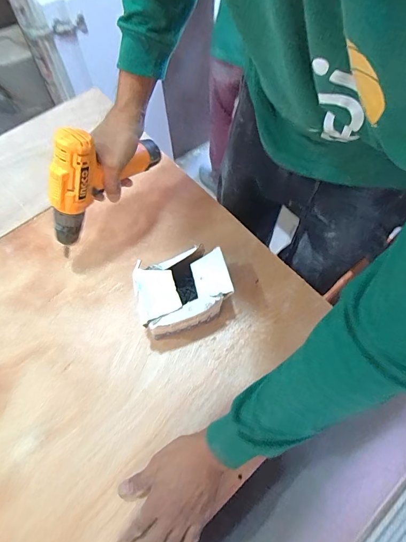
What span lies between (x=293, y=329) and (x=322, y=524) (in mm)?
279

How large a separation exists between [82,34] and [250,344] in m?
1.422

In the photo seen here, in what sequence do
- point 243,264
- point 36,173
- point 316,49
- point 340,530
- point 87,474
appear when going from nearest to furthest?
point 316,49 → point 340,530 → point 87,474 → point 243,264 → point 36,173

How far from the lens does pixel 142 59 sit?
0.439 metres

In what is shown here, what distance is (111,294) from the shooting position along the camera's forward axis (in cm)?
60.6

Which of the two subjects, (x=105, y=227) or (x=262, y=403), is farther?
(x=105, y=227)

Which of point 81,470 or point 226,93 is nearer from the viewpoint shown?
point 81,470

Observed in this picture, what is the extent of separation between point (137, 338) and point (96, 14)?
1.374m

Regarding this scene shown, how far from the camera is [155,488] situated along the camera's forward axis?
44.3 centimetres

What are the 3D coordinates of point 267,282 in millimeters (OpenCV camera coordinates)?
(120, 22, 616)

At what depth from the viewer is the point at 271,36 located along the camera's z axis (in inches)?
10.87

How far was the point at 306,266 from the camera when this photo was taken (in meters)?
0.699

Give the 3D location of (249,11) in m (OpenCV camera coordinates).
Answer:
(0.039, -0.217, 0.276)

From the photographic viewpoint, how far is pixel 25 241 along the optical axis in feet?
2.126

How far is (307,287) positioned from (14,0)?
1.454 m

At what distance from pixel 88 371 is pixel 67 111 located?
593mm

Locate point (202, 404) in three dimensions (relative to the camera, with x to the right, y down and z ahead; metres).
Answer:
(-0.001, 0.214, 0.530)

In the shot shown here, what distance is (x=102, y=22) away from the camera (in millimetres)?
1327

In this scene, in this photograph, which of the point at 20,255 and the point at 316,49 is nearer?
the point at 316,49

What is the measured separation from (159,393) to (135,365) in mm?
62

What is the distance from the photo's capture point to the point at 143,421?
0.517 m

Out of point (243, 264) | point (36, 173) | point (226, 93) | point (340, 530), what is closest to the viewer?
point (340, 530)

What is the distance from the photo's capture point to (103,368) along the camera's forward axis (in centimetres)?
55.1
